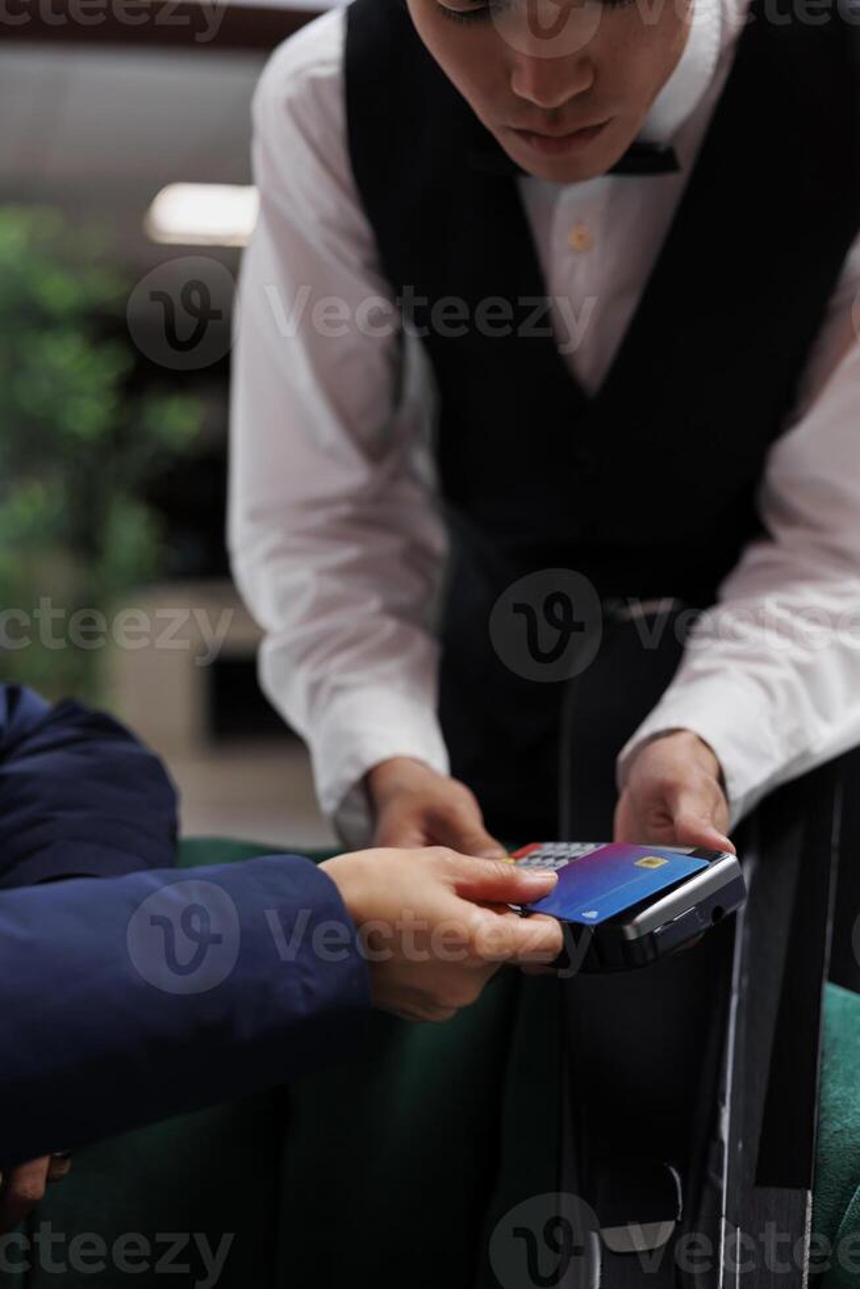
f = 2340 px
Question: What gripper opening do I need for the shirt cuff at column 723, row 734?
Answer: 0.08 meters or so.

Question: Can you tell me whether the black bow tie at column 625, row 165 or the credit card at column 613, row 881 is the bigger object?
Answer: my pick is the black bow tie

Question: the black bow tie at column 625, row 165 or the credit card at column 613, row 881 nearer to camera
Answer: The credit card is closest.

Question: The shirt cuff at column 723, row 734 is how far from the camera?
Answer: Approximately 1.21 meters.

